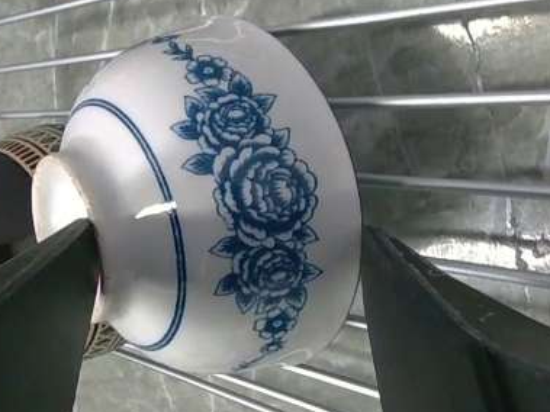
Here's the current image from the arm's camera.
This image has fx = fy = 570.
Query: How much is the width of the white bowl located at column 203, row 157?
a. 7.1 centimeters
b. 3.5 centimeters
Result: a
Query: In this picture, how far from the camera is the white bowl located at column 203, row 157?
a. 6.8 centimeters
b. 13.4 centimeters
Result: b
